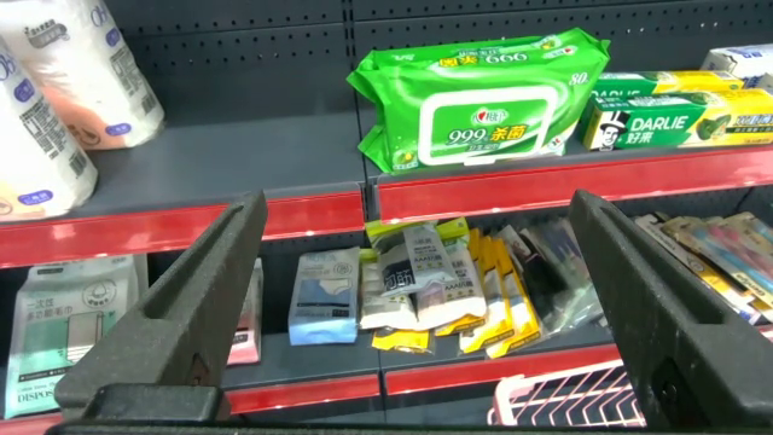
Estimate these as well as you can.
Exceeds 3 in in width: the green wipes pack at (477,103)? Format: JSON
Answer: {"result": true}
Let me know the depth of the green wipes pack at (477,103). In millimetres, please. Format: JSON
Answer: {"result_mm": 323}
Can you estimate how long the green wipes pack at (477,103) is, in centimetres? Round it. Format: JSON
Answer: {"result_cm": 19}
